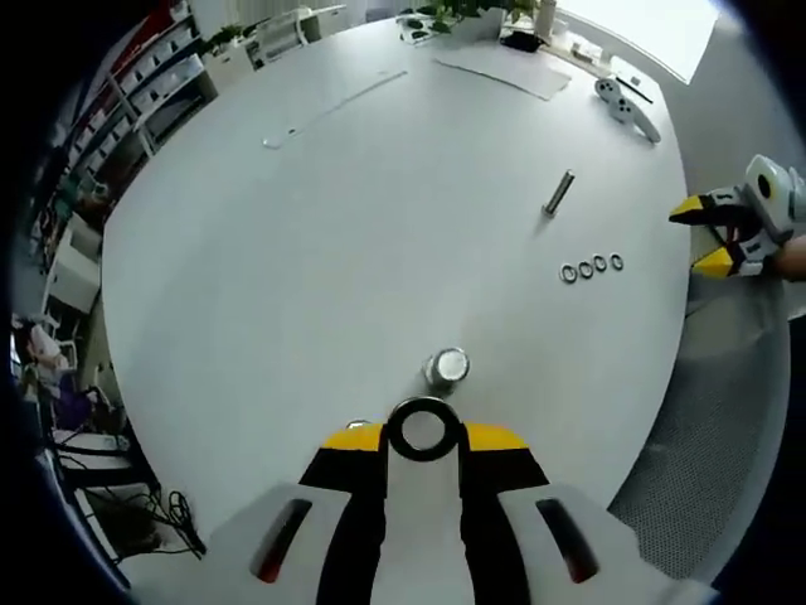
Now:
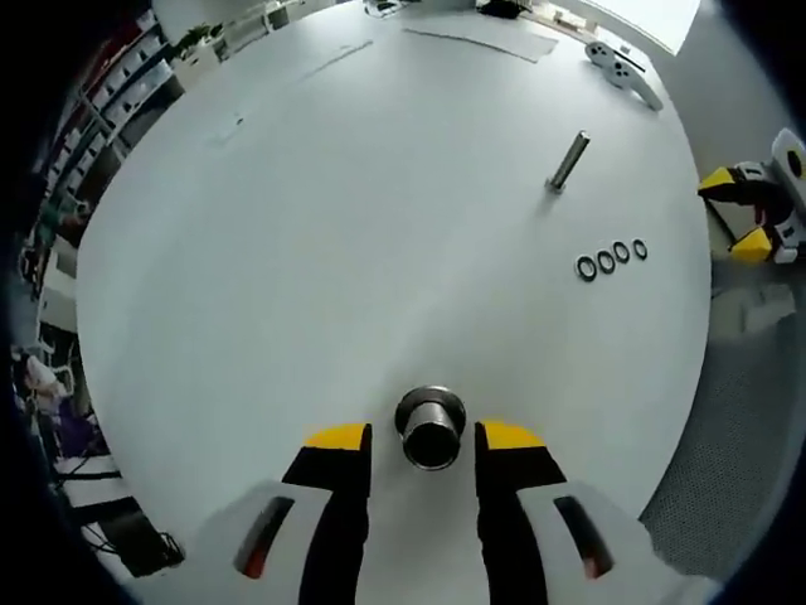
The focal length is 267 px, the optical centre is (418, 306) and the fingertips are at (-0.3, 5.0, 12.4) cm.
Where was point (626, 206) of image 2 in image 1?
[610, 227]
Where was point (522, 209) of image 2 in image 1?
[520, 229]
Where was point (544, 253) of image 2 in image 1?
[536, 262]
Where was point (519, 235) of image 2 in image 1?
[517, 247]
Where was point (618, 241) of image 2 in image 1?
[598, 255]
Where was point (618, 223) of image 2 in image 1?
[600, 240]
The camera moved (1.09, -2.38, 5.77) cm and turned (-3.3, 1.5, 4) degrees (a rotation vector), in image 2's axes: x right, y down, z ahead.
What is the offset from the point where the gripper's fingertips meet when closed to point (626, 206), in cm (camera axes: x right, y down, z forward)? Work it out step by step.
In image 1: (610, 227)
Lens distortion: too large to triangulate
Depth ≈ 18.0 cm
Right of the camera ≈ 19.5 cm
Down from the camera ≈ -9.4 cm
Offset = (right, down, depth) - fingertips = (19.5, -9.4, 18.0) - (-0.3, 5.0, 12.4) = (19.8, -14.4, 5.6) cm
Would closing now pinch that exact spot? no
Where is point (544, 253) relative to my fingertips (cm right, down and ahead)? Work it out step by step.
In image 1: (536, 262)
Lens distortion: small
With the camera's turn undone = (536, 262) rotated by (3.3, -1.5, -4) degrees = (525, 239)
Shift in x = 525 - 544 = -19 px
Pixels from centre = 525 - 418 = 107 px
Depth = (focal length · move right - pixels from centre · move ahead) / shift = (267 · 1.09 - 107 · 5.77) / (-19) = (291.03 - 617.39) / (-19) = -326.36 / (-19) = 17.2 cm
Right of the camera ≈ 8.9 cm
Down from the camera ≈ -3.7 cm
Offset = (right, down, depth) - fingertips = (8.9, -3.7, 17.2) - (-0.3, 5.0, 12.4) = (9.2, -8.7, 4.8) cm
Would closing now pinch that exact spot? no
